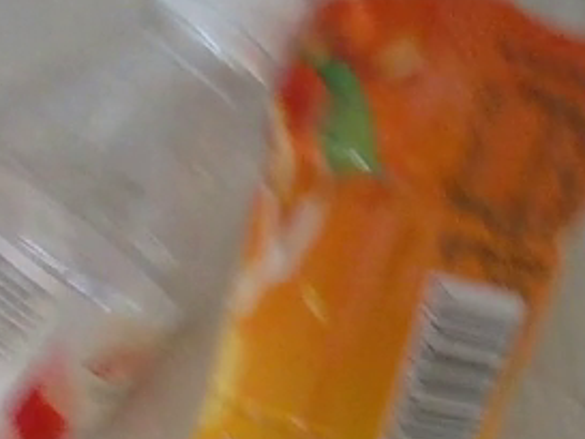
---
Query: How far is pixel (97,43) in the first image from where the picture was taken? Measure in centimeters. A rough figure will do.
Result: about 23 cm
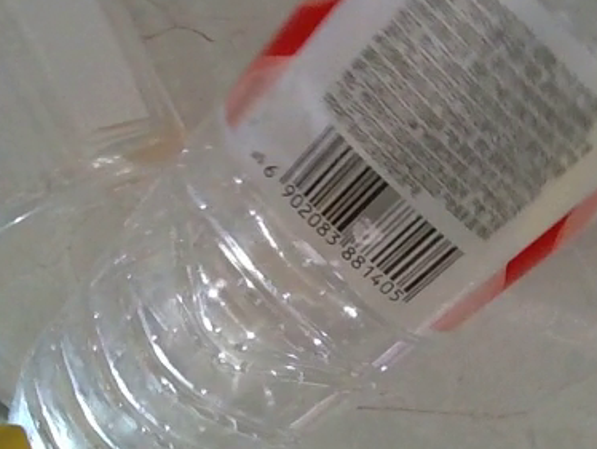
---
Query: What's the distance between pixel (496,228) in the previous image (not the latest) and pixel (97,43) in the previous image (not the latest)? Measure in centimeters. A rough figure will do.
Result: about 13 cm
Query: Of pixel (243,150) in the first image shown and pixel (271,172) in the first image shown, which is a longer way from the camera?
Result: pixel (243,150) in the first image shown
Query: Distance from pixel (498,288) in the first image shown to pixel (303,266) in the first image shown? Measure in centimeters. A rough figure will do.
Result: about 3 cm
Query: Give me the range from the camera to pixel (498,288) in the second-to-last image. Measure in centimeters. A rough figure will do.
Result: about 15 cm
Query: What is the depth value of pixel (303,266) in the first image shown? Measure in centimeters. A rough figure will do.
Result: about 15 cm
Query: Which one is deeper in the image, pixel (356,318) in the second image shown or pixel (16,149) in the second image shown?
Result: pixel (16,149) in the second image shown
